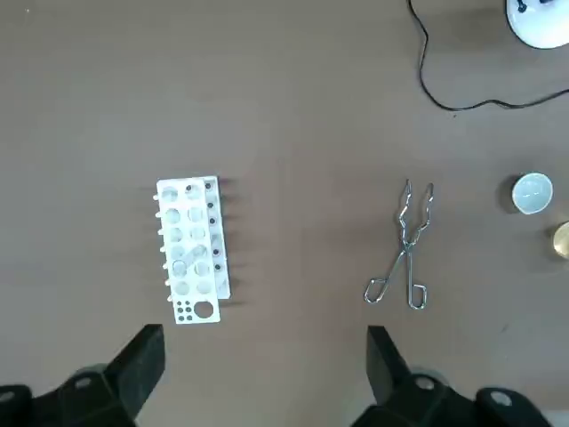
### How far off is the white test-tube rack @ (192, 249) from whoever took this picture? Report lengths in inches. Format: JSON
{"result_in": 20.3}

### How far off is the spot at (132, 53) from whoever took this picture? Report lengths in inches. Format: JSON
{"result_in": 21.9}

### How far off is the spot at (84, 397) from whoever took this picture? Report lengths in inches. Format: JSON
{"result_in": 3.5}

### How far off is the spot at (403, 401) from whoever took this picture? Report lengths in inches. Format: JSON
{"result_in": 3.5}

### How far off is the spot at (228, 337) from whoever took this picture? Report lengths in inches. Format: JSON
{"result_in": 25.4}

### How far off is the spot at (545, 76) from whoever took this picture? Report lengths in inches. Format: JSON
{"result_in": 21.8}

